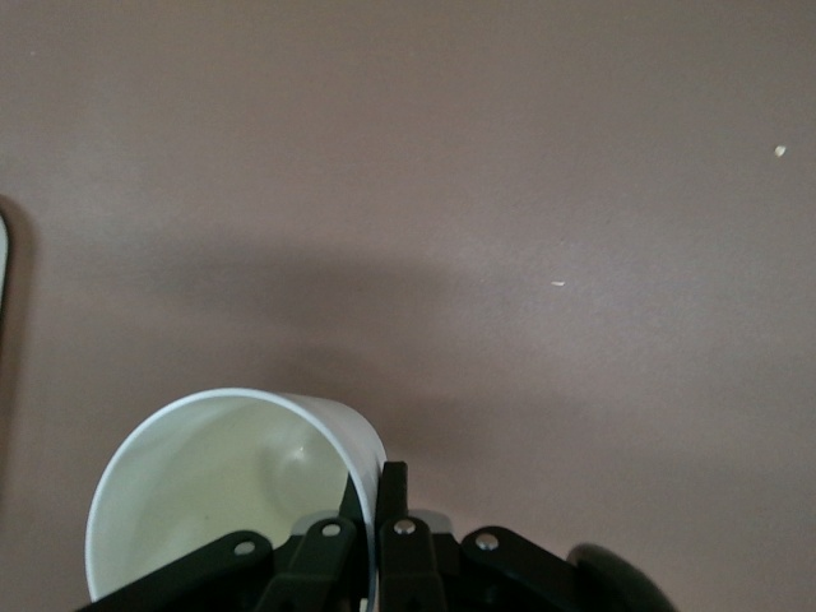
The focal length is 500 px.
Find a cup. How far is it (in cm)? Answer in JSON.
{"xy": [227, 459], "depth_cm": 17.8}
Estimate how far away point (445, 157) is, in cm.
25.8
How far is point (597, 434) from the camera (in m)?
0.255
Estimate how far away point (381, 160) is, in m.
0.261
